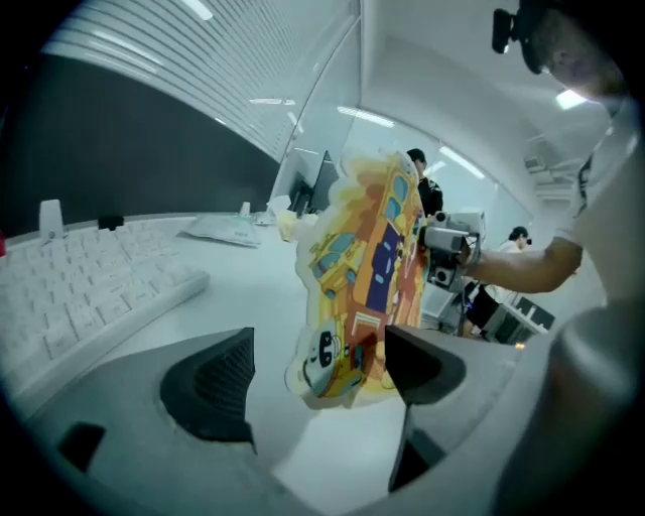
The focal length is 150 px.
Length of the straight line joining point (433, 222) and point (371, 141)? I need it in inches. 84.0 in.
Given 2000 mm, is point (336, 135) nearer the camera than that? Yes.
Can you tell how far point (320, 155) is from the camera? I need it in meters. 1.256 m.
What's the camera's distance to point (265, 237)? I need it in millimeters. 415 mm.
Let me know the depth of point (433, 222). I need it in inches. 9.5 in.
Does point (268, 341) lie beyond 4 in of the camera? Yes.
